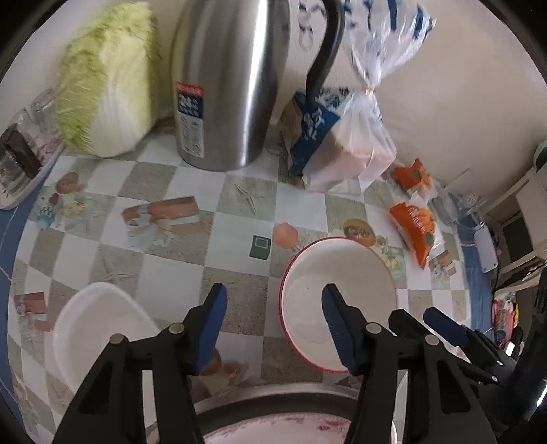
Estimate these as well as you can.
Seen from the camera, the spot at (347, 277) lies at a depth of 200 millimetres.
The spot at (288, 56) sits 216 millimetres from the camera.
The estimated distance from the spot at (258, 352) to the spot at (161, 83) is 330 millimetres.
